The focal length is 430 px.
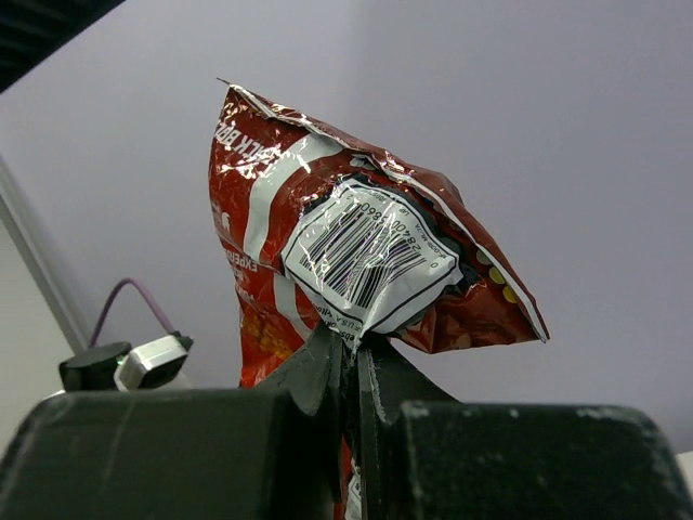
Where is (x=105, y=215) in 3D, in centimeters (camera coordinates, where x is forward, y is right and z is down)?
(78.7, -46.5, -9.7)

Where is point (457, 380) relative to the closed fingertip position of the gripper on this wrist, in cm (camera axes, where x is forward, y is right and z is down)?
(49.4, 15.6, 15.4)

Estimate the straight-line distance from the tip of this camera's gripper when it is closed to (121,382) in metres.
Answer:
0.320

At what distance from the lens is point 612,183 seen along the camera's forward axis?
529mm

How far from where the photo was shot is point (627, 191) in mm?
526

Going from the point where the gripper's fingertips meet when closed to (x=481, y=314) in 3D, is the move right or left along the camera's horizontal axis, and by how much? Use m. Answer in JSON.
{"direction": "right", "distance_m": 0.038}

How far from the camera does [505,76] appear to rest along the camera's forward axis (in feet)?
1.745

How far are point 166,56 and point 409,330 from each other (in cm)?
73.2

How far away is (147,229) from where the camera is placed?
0.766 meters

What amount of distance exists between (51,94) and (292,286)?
88.1 cm

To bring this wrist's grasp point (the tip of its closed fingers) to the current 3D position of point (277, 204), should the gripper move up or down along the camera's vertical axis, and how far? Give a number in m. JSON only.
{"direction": "up", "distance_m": 0.038}

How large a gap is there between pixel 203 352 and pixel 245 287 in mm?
712

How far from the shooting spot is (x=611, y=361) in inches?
22.81

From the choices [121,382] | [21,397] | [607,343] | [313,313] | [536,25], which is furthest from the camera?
[21,397]

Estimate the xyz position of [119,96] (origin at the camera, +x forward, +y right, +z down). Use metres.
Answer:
(0.722, -0.403, -0.291)

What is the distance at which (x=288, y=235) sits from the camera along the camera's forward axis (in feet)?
0.427

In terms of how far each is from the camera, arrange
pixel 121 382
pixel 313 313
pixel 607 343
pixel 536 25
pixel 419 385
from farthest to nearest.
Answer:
pixel 607 343 → pixel 536 25 → pixel 121 382 → pixel 313 313 → pixel 419 385

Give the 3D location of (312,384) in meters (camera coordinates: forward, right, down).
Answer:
(0.081, -0.008, 0.022)

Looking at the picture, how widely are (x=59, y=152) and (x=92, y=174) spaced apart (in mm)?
86

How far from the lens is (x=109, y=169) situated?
763 millimetres

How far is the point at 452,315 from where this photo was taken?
0.408 ft

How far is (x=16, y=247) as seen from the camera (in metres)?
0.878

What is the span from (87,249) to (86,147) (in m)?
0.192

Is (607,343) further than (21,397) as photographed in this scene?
No

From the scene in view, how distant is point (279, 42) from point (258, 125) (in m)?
0.538

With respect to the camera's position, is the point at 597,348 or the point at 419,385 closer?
the point at 419,385

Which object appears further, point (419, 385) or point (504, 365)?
point (504, 365)
